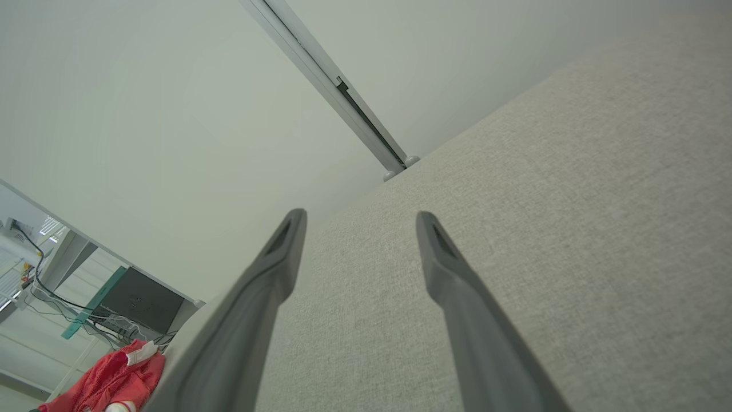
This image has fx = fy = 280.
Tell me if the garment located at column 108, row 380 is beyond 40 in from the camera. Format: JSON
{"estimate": false}
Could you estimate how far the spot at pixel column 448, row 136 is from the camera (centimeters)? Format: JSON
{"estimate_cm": 68}
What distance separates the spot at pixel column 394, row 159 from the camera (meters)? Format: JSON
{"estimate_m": 0.72}
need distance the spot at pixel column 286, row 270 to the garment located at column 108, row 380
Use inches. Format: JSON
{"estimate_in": 25}
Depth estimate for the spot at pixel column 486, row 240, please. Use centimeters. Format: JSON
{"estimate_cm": 23}
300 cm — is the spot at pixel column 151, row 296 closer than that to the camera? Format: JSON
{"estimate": true}
